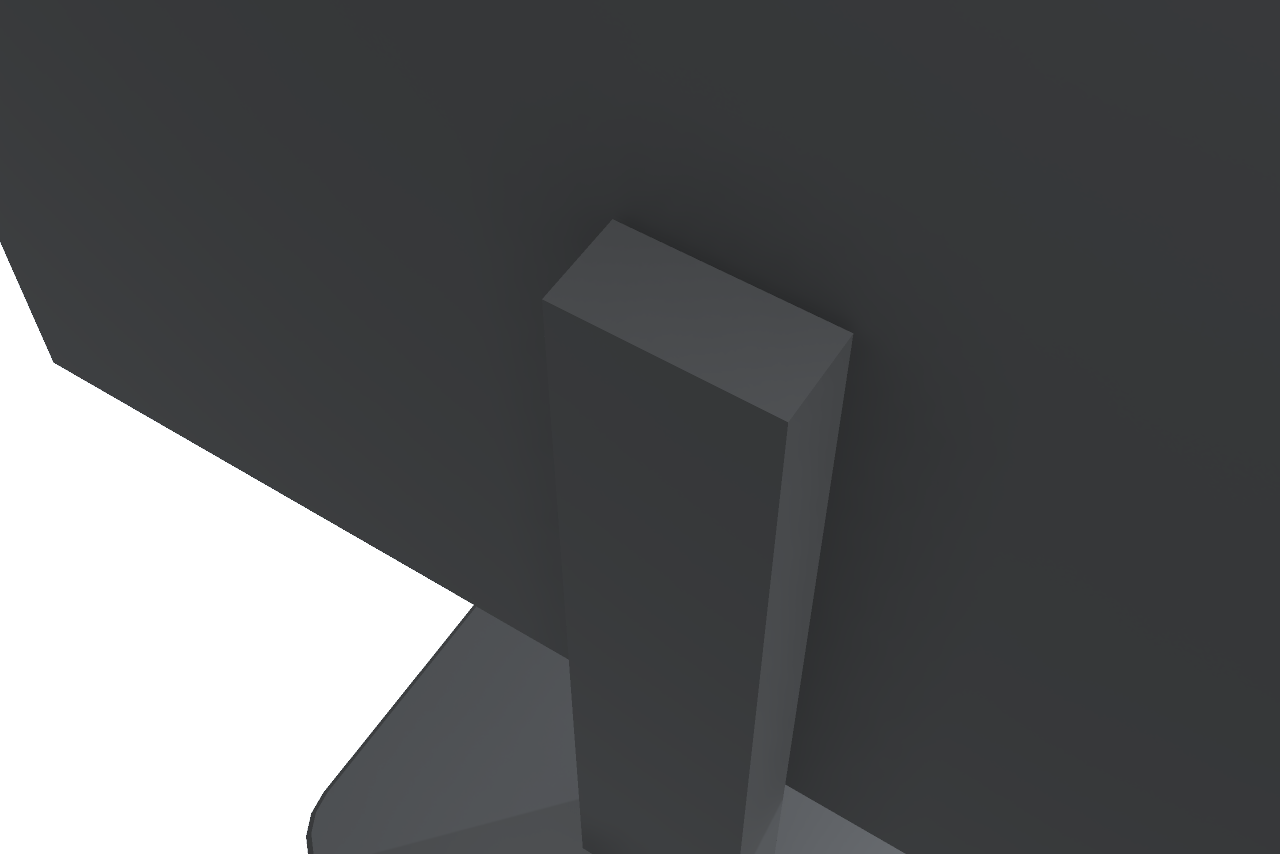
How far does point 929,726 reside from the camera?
431 mm

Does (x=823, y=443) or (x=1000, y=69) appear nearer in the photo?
(x=1000, y=69)

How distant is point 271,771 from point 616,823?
13.1 cm

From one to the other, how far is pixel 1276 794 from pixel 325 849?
307mm

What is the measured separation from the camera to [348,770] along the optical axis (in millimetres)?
574

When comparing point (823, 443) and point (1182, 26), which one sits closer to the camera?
point (1182, 26)

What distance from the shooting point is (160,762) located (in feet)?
1.926

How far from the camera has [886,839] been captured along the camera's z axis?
0.491 metres

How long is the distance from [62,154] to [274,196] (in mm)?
86

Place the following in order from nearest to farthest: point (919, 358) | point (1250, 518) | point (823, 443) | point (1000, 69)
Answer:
point (1000, 69) → point (1250, 518) → point (919, 358) → point (823, 443)

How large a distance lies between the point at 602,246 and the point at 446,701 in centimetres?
27.9

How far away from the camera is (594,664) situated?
17.73 inches

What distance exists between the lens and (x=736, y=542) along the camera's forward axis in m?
0.365

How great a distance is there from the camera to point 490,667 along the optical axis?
1.957 ft

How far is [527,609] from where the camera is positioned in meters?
0.518

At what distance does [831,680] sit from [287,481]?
0.199 m

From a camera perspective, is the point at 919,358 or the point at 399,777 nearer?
the point at 919,358

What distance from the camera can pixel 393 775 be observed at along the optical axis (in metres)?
0.573

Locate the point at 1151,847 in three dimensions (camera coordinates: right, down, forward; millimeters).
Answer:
(120, 99, 412)

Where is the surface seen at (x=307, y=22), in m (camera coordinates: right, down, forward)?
(-0.070, -0.085, 0.366)

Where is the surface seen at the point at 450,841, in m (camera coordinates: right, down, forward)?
(-0.061, 0.132, 0.560)

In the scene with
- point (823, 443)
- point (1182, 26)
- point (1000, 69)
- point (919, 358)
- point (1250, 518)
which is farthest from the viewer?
point (823, 443)

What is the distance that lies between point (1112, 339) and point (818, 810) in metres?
0.302
